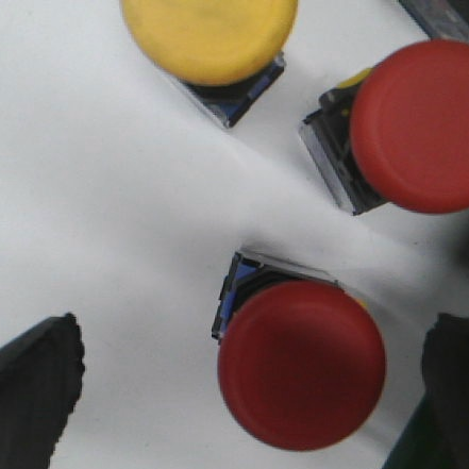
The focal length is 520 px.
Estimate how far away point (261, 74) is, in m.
0.154
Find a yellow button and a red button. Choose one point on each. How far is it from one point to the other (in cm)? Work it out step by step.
Yellow button: at (206, 42), depth ≈ 11.0 cm
Red button: at (436, 121), depth ≈ 11.4 cm
Difference in the image plane ≈ 5.2 cm
Depth difference = 11.4 - 11.0 = 0.4 cm
Total distance = sqrt(difference in the image plane^2 + depth difference^2) = sqrt(5.2^2 + 0.4^2) = 5.2 cm
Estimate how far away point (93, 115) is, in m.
0.182
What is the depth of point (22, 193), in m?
0.183
